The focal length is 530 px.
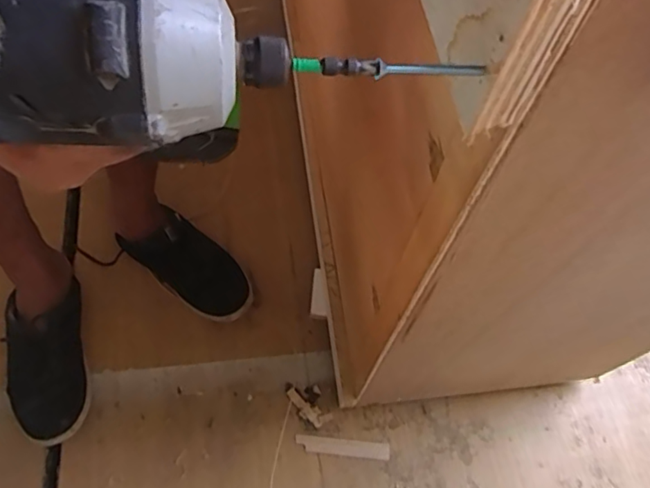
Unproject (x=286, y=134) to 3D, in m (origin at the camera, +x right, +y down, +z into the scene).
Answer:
(-0.072, -0.208, 1.012)

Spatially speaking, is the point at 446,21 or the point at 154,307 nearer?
the point at 446,21

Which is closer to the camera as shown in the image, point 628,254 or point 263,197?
point 628,254

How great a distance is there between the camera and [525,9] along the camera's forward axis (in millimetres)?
190

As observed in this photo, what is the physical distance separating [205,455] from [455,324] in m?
0.450

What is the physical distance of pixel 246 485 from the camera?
73.3 centimetres

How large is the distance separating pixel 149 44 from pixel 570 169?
0.724 ft

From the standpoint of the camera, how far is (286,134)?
1.011 meters

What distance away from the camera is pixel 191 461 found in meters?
0.742

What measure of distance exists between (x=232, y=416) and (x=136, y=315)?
8.60 inches

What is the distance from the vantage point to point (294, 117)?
101.2 cm

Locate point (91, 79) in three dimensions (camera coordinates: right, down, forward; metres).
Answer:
(-0.073, -0.051, 0.166)

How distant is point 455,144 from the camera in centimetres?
30.7

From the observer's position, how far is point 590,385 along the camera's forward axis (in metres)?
0.816

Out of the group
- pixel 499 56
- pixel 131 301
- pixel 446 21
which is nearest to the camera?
pixel 499 56

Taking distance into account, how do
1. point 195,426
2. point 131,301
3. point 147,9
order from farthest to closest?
point 131,301 > point 195,426 > point 147,9

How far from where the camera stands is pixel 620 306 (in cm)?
49.3

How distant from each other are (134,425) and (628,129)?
0.725 meters

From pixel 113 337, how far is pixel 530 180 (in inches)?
27.92

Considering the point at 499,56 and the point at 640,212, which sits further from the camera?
the point at 640,212

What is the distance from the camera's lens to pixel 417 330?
48.8cm

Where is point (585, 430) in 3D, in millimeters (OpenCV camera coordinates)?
(384, 275, 788)

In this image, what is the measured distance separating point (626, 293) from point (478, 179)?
0.274m
